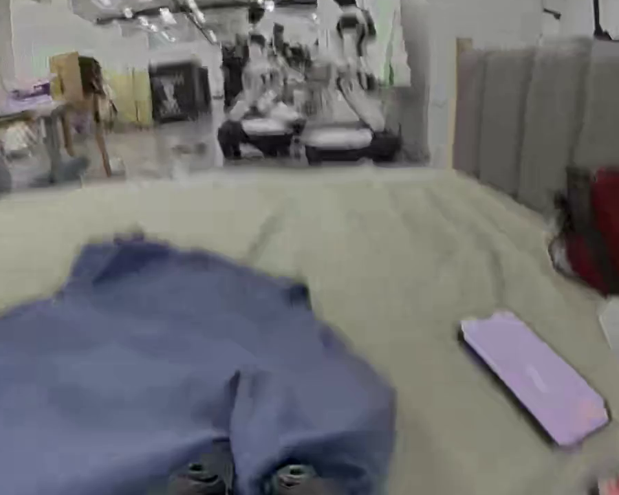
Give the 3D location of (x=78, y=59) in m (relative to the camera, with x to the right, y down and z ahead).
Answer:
(-1.117, -0.976, 1.592)

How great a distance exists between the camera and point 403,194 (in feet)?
2.588

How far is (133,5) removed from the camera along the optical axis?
5.759 metres

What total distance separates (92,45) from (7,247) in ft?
23.914

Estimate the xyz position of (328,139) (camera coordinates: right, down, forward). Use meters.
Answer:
(0.149, -0.794, 2.815)

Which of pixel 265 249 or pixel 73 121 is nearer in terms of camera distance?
pixel 265 249

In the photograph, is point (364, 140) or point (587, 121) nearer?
point (587, 121)

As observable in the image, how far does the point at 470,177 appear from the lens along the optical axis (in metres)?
0.943

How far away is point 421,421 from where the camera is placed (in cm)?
26.3

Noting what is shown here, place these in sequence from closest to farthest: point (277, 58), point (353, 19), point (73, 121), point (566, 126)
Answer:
point (566, 126), point (73, 121), point (353, 19), point (277, 58)

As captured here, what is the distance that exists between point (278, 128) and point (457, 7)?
1.907 meters

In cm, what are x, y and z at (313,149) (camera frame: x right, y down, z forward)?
(4.2, -72.8, 286.5)

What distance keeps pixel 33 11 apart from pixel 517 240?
766.4cm

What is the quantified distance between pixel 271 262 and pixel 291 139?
335.4cm

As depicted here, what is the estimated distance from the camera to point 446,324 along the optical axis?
376mm

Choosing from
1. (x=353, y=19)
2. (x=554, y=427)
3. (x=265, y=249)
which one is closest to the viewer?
(x=554, y=427)

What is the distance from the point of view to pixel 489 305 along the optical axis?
407 millimetres

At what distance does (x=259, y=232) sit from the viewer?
1.939 ft

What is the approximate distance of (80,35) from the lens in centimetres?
571.5

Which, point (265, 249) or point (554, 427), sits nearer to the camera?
point (554, 427)

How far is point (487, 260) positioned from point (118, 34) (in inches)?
297.44

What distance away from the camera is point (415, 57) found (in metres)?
3.003

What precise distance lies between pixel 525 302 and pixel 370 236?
0.243m
